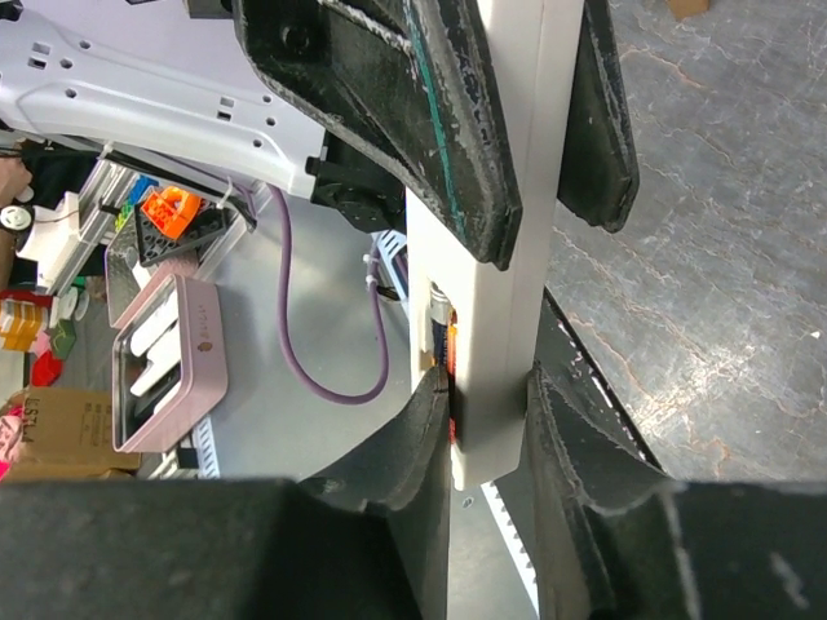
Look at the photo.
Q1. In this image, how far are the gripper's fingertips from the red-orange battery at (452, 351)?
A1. 2.3 cm.

